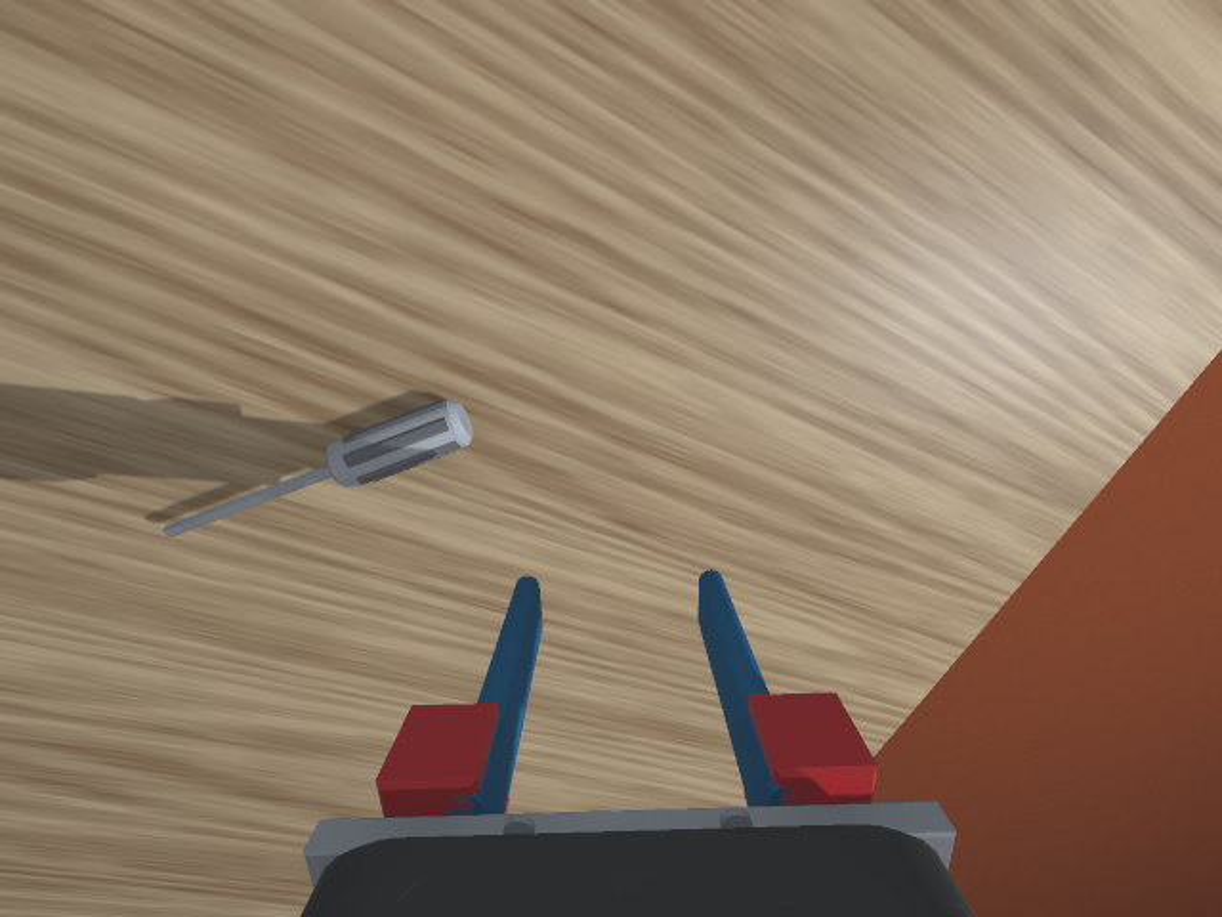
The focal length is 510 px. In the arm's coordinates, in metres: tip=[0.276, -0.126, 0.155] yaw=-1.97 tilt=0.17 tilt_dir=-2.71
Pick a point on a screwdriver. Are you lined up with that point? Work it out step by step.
Screwdriver: pixel (363, 457)
Where the gripper would land: (588, 461)
Error right in the picture ~ -0.095 m
Error up in the picture ~ 0.021 m
Picture right, in the arm's axes = (cos(yaw), sin(yaw)) = (cos(-1.97), sin(-1.97)) = (-0.389, -0.921)
Picture up, in the arm's axes = (-sin(yaw), cos(yaw)) = (0.921, -0.389)
Move = error right * picture right + error up * picture up = -0.095 * (-0.389, -0.921) + 0.021 * (0.921, -0.389) = (0.056, 0.079) m
Target = tip + move = (0.276, -0.126) + (0.056, 0.079) = (0.332, -0.047) m
Length of the move = sqrt(0.056**2 + 0.079**2) = 0.097 m
Lined up (within 0.02 m)? 0.097 >= 0.02, so no
